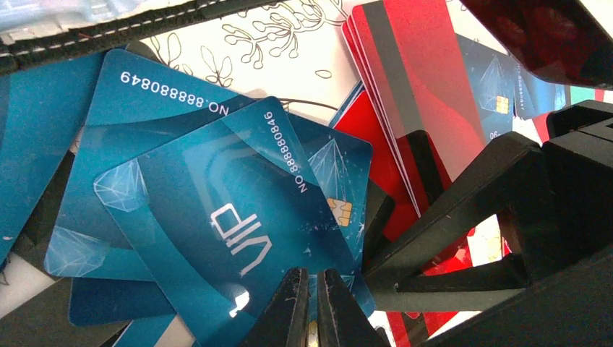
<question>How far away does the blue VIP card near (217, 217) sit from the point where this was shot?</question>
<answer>About 85mm.</answer>
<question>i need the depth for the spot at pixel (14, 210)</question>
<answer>Its depth is about 66mm.</answer>
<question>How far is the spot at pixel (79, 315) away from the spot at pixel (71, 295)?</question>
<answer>~5mm</answer>
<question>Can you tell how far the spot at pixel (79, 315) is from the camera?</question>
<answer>About 72mm.</answer>
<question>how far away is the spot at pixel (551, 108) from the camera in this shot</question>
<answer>Roughly 199mm.</answer>
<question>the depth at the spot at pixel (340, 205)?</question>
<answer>Estimated at 104mm.</answer>
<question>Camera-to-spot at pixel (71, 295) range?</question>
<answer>Depth: 71mm.</answer>
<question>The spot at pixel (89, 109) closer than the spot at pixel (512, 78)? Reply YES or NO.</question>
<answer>YES</answer>
